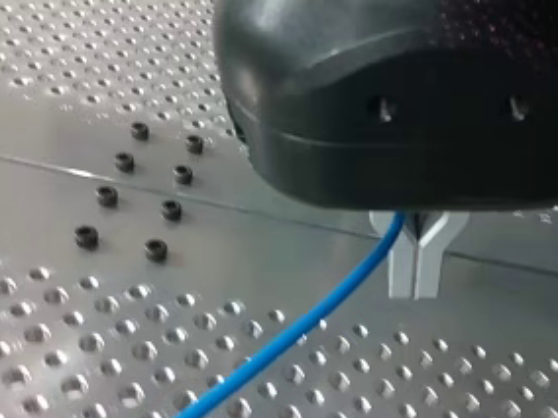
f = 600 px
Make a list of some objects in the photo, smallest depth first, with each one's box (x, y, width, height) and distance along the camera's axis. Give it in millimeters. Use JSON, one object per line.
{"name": "black screw", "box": [75, 226, 23, 25], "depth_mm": 268}
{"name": "black screw", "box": [145, 239, 24, 24], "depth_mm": 275}
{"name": "black screw", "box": [96, 186, 22, 22], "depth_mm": 290}
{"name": "black screw", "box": [161, 200, 22, 22], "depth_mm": 296}
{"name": "black screw", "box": [114, 153, 22, 20], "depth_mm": 312}
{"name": "black screw", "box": [173, 165, 20, 19], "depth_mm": 322}
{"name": "black screw", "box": [132, 122, 17, 19], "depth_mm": 334}
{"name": "black screw", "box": [187, 135, 17, 20], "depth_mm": 339}

